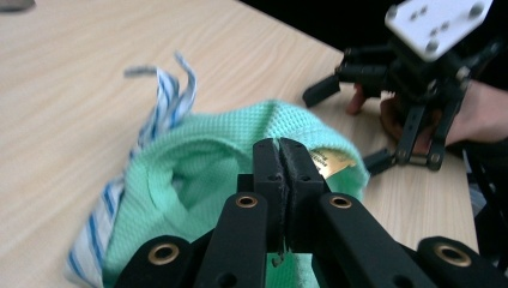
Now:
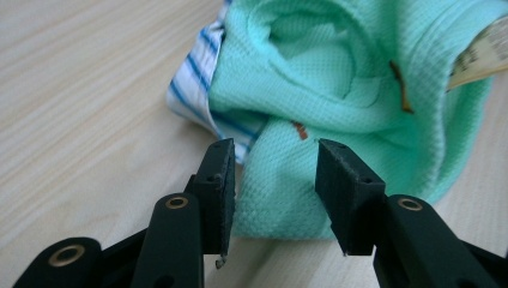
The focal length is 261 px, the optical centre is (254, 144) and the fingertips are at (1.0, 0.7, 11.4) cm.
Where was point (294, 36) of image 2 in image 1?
[196, 174]
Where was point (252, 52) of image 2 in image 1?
[147, 208]
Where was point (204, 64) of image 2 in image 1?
[101, 230]
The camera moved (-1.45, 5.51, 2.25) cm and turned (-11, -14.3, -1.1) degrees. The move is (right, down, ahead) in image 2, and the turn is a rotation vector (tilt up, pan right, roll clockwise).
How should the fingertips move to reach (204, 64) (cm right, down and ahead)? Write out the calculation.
In image 1: (101, 230)
Lens distortion: small
Corrected for the turn = (101, 230) rotated by (11, 14.3, 1.1) degrees = (182, 169)
Shift in y = 169 - 64 = 105 px
Pixels from centre = 169 - 144 = 25 px
Depth = (focal length · move down - pixels from centre · move ahead) / shift = (261 · 5.51 - 25 · 2.25) / 105 = (1438.11 - 56.25) / 105 = 1381.86 / 105 = 13.2 cm
Right of the camera = (x - centre x) · depth / focal length = (204 - 254) · 13.2 / 261 = -2.5 cm
Down from the camera = (y - centre y) · depth / focal length = (64 - 144) · 13.2 / 261 = -4.0 cm
From the fingertips = (right, down, depth) - fingertips = (-2.5, -4.0, 13.2) - (1.0, 0.7, 11.4) = (-3.5, -4.7, 1.8) cm
Between the fingers? no
